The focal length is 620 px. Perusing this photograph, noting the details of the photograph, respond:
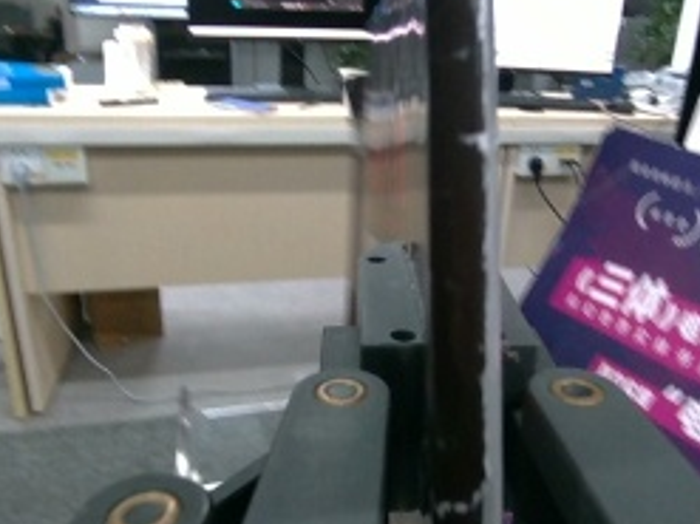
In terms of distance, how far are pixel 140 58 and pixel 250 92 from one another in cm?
29.5

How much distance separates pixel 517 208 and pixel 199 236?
0.81 metres

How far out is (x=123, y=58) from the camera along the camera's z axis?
1603 mm

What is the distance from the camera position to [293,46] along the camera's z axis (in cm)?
185.8

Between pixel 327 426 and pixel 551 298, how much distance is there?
0.713 ft

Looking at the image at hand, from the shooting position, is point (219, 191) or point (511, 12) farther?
point (511, 12)

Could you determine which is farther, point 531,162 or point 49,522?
point 531,162

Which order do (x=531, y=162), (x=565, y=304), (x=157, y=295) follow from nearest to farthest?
(x=565, y=304), (x=531, y=162), (x=157, y=295)

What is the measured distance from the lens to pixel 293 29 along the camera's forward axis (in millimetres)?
1742

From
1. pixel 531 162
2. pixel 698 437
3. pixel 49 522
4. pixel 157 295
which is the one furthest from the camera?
pixel 157 295

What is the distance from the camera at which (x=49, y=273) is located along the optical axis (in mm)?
1429

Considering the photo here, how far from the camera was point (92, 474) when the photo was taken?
1.35m

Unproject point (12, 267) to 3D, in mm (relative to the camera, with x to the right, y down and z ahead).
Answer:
(-750, 12, 1389)

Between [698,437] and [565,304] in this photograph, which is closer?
[698,437]

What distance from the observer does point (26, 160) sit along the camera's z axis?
4.287ft

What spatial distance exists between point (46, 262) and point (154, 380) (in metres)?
0.46

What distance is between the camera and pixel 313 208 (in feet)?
4.86

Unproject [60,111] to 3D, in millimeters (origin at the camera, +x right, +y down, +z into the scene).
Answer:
(-618, -322, 1326)

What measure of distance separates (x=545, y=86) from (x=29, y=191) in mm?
1464

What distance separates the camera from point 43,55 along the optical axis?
15.070 feet

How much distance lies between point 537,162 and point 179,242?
2.976 ft

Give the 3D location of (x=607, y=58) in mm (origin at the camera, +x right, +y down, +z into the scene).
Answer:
(777, -615, 1807)

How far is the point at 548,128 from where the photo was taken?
152.0 cm
